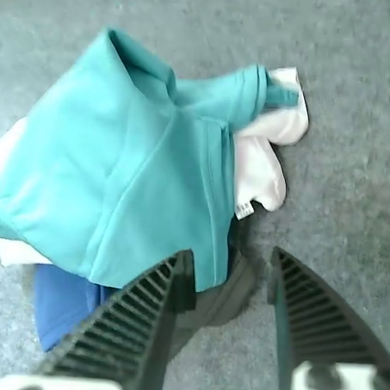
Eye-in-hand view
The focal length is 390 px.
I need to know: is the teal shirt at (125, 173) nearer the camera than pixel (355, 288) is?
=> Yes.
I'd like to know which is nearer the camera: pixel (325, 181) or pixel (69, 56).
=> pixel (325, 181)
i need the depth for pixel (364, 89)
(Unit: cm) Roughly is fine. Leave out the unit.
=> 30
Give the depth of pixel (5, 387) relative to the camera. (Unit: cm) Roughly is fine. Leave out the unit.
=> 7
Give me the range from the camera to pixel (224, 119). (Unit: cm) Roughly is fine. Leave out the unit.
=> 25
